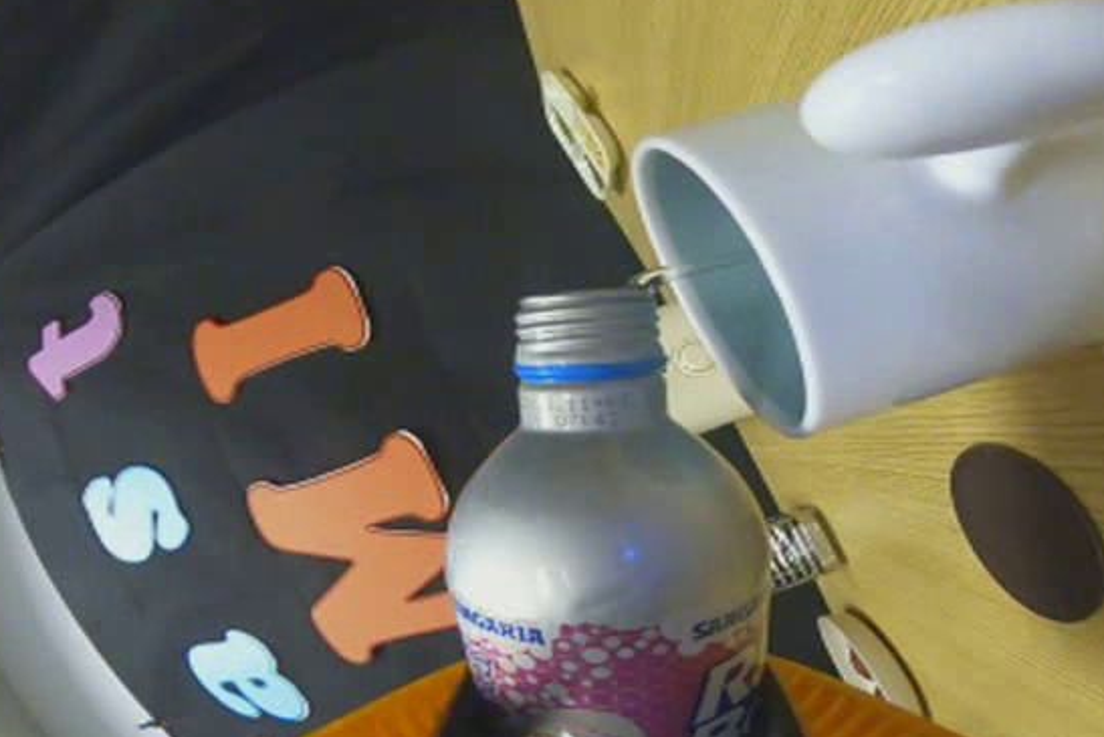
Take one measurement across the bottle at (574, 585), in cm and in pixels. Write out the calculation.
Actual span ~ 5.5 cm
Endpoints: (454, 598), (767, 565)
Span in pixels = sqrt((767 - 454)**2 + (598 - 565)**2) = 315 px
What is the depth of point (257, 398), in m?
0.73
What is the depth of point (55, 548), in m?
0.76
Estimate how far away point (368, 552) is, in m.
0.78
